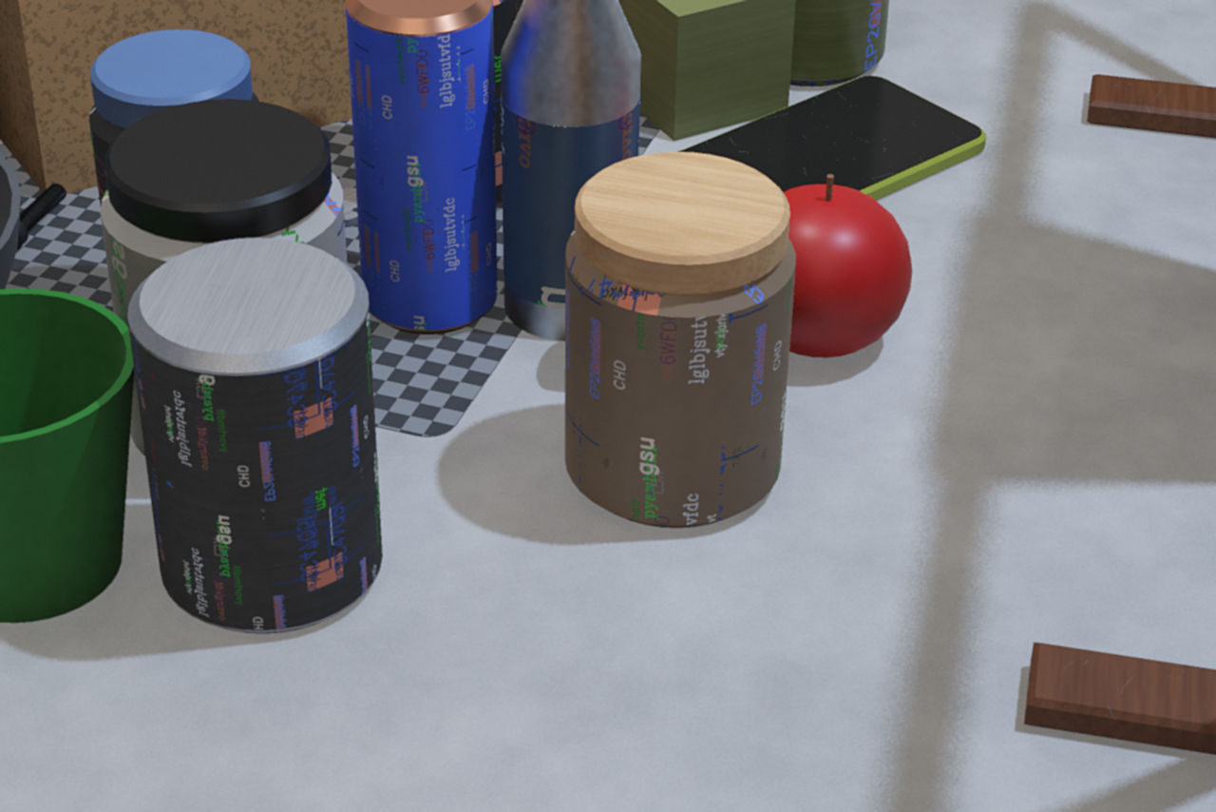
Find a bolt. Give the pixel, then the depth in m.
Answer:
(39, 210), 0.945 m

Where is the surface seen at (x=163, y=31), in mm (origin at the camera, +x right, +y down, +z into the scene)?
(-164, -138, 849)

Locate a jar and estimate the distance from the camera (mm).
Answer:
(677, 338), 742 mm

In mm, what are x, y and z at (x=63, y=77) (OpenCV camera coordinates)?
(-223, -134, 942)

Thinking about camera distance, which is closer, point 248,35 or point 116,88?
point 116,88

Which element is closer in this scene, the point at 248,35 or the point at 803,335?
the point at 803,335

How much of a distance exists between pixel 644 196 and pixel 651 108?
10.81 inches

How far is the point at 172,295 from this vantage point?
709 millimetres

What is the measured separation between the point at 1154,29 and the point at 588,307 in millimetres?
476

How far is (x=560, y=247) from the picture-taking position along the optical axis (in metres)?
0.862

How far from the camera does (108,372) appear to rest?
757 millimetres

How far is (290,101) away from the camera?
1.007m

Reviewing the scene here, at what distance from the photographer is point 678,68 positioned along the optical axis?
99.6 cm

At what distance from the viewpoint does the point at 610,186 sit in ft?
2.507

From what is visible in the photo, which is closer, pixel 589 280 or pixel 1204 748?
pixel 1204 748

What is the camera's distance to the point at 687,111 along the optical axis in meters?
1.011

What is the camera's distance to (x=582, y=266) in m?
0.755

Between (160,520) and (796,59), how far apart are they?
432 mm

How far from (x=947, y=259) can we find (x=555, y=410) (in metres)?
0.192
